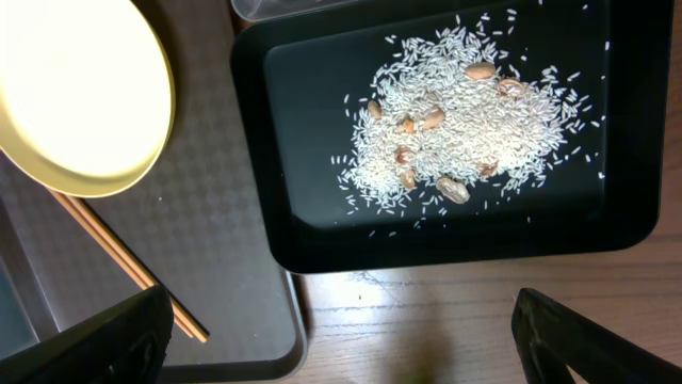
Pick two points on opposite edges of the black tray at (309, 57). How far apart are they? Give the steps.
Physical size ≈ 27.8 cm
Edge pixels: (248, 144), (664, 113)
Size in pixels = √((664 - 248)² + (144 - 113)²) = 417 px
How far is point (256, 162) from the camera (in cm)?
27.0
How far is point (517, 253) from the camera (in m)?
0.253
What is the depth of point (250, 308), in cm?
33.4
